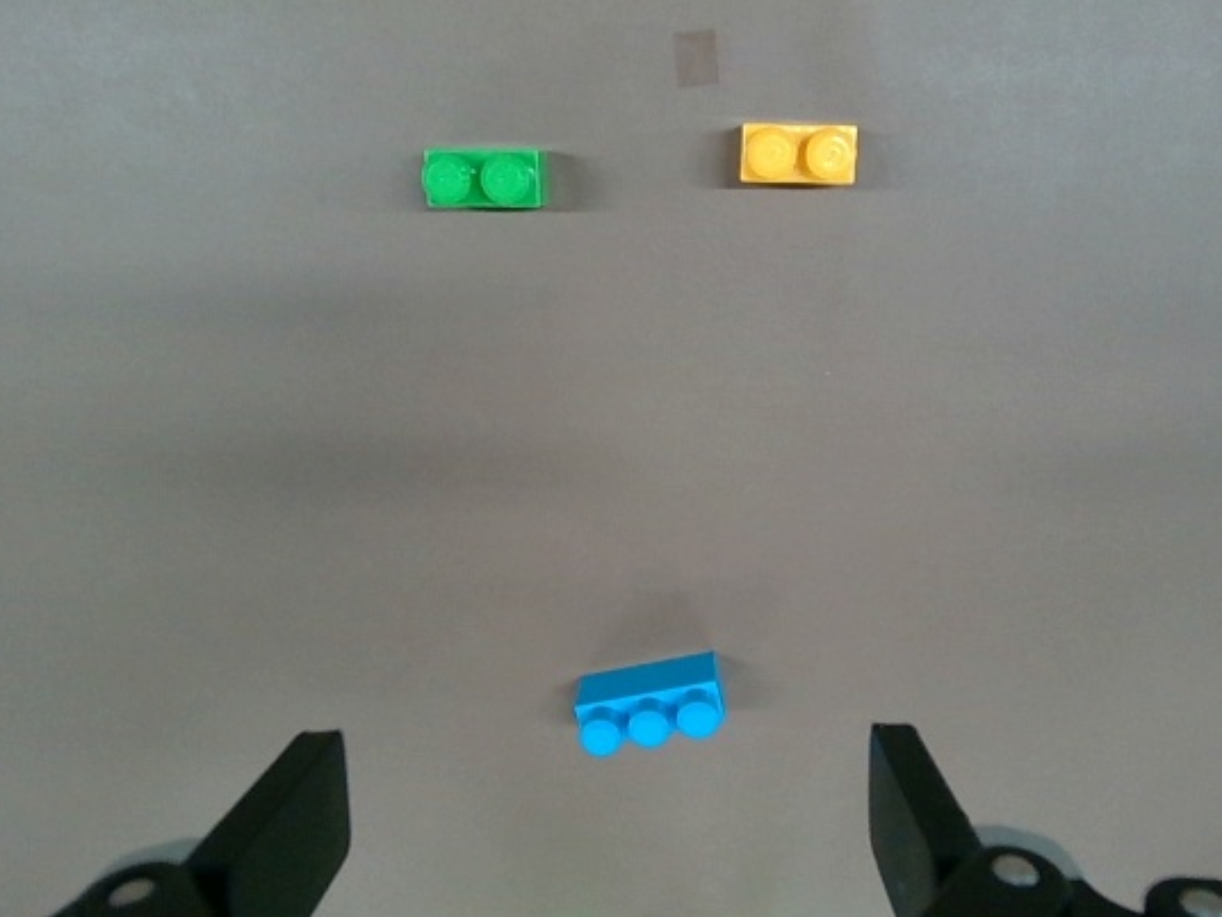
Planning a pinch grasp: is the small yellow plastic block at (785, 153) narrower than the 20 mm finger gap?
No

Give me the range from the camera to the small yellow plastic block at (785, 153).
I'd say 48.1 cm.

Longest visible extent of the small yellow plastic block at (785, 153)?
Roughly 6.1 cm at its longest.

